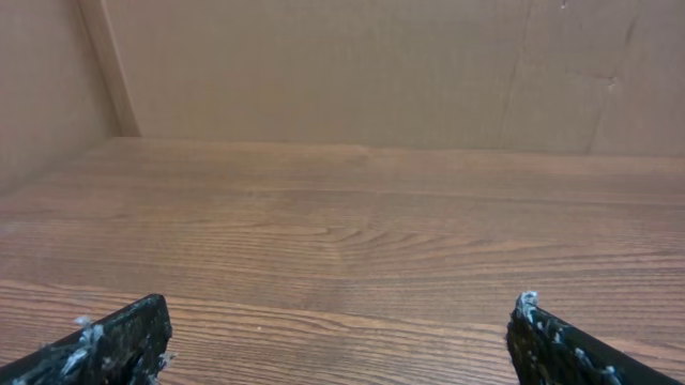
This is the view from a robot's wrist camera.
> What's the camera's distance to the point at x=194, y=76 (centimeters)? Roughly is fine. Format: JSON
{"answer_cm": 61}
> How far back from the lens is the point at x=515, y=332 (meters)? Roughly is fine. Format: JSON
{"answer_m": 0.09}
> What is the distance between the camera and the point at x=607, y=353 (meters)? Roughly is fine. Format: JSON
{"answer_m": 0.07}
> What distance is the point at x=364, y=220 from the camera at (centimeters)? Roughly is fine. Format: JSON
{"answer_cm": 42}
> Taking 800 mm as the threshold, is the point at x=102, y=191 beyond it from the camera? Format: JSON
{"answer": false}
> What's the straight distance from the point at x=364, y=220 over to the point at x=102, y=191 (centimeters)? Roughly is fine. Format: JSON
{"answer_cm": 38}
